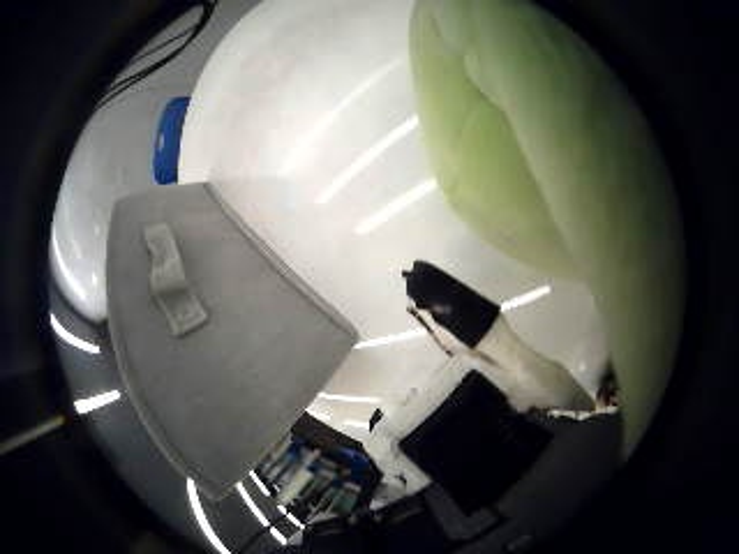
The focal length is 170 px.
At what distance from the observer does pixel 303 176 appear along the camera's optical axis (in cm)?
11.3

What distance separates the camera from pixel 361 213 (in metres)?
0.10

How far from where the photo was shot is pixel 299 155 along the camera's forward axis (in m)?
0.11

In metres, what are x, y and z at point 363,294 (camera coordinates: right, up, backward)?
(-0.003, -0.016, -0.128)

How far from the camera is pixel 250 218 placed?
159mm

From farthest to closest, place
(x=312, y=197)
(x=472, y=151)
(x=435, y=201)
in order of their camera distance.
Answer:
(x=312, y=197) → (x=435, y=201) → (x=472, y=151)

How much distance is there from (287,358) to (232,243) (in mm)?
126

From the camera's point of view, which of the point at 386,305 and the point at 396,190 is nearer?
the point at 396,190

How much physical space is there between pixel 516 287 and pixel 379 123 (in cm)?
12.1

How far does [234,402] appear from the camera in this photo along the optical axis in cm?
6.3

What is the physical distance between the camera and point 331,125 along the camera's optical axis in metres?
0.09

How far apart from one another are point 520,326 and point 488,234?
0.216 ft

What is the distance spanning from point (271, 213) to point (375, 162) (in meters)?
0.11

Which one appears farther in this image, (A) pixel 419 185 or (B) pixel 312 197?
(B) pixel 312 197

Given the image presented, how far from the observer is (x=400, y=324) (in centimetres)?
12.3

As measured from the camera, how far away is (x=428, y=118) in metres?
0.06

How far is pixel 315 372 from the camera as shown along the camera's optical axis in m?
0.10

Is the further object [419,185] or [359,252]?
[359,252]

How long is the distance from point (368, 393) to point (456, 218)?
0.20m

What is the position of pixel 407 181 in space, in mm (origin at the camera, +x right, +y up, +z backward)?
(22, 50, -86)

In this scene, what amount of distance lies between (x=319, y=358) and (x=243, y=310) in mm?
65

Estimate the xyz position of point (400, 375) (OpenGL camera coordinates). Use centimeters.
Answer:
(3.0, -9.4, -14.4)

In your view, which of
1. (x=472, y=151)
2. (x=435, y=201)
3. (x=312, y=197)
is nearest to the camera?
(x=472, y=151)
